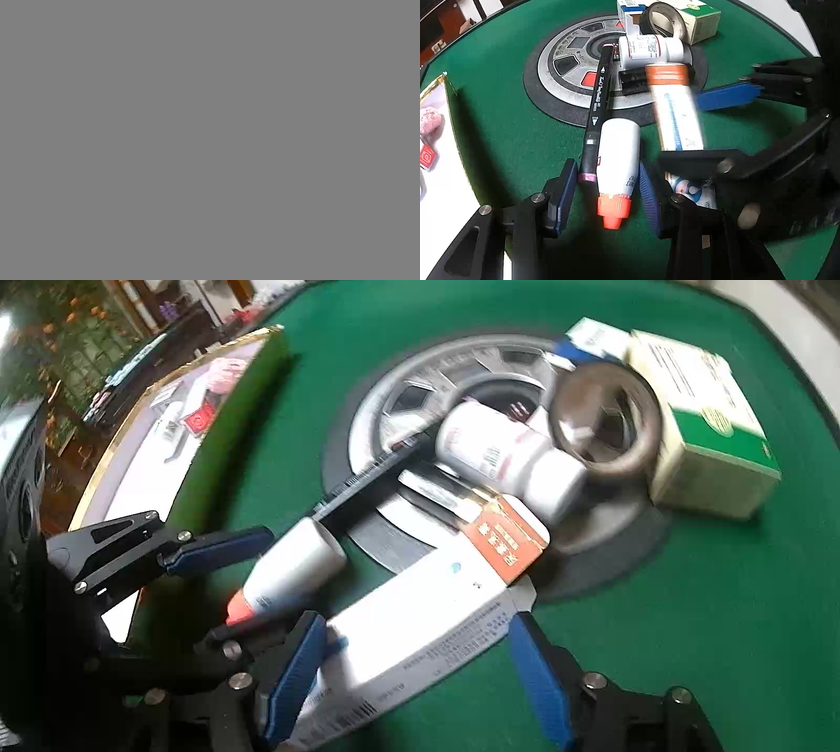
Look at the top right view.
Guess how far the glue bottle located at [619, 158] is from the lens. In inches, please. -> 4.1 in
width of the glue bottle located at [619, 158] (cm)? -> 2.5 cm
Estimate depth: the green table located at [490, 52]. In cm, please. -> 26.0 cm
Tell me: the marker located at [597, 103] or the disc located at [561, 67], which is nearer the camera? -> the marker
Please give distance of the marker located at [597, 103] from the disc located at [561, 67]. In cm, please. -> 8.7 cm
